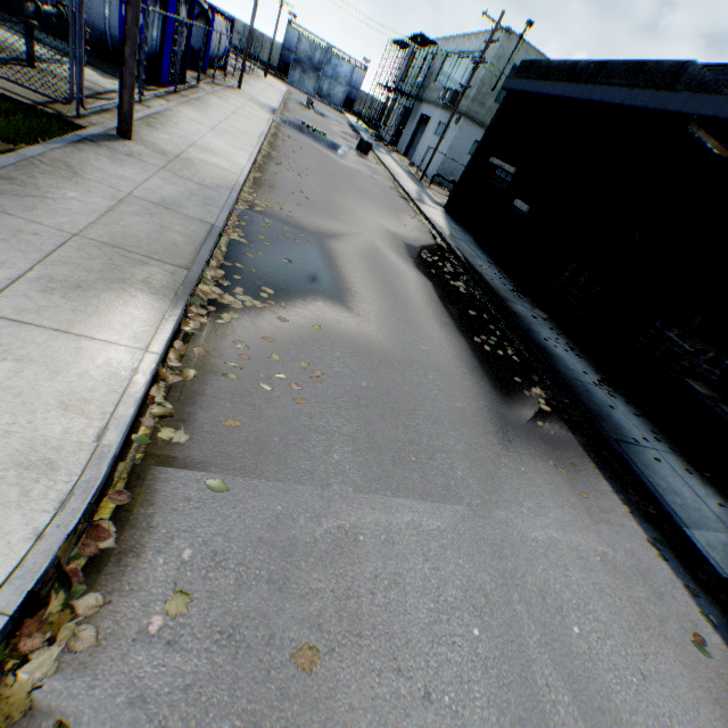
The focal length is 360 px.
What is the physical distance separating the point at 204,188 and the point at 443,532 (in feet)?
25.9

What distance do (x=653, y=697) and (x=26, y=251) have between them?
308 inches

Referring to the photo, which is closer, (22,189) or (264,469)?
(264,469)

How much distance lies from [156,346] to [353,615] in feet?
10.3

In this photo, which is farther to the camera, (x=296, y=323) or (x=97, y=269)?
(x=296, y=323)

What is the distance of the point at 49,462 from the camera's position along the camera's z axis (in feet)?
8.42

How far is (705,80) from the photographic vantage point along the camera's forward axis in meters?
9.97

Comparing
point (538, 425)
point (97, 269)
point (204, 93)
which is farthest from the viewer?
point (204, 93)

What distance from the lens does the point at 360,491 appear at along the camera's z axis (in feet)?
12.4

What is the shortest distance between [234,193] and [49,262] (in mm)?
4973

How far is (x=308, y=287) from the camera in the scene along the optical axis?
675cm

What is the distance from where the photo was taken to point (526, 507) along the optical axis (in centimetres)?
469

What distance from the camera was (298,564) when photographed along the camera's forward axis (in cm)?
296

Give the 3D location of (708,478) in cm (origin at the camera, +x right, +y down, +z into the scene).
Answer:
(704, 234, 745)

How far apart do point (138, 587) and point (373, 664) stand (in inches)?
68.6

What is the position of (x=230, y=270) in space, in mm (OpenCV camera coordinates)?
(-2205, -1548, 6004)

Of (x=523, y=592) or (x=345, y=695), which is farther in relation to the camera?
(x=523, y=592)

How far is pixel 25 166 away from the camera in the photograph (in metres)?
5.33

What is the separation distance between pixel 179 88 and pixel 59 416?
1584cm

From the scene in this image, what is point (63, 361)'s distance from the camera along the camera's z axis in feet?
10.5

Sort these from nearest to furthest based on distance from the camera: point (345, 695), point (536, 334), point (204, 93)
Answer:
point (345, 695) → point (536, 334) → point (204, 93)

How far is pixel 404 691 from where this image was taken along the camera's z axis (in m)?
2.62

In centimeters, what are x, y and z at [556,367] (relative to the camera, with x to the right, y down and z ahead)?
(458, 9, 865)
